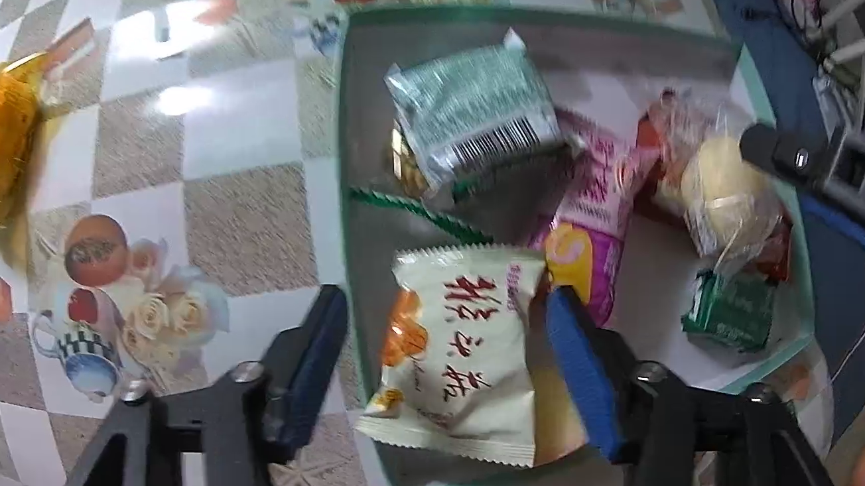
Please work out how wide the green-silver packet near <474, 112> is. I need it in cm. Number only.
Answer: 6.4
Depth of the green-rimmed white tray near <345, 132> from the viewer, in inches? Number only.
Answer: 6.9
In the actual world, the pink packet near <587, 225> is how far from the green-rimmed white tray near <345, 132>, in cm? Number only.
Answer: 11.1
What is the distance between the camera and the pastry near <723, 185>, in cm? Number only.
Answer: 15.3
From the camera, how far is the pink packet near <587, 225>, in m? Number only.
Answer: 0.163
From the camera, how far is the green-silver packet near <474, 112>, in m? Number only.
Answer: 0.156
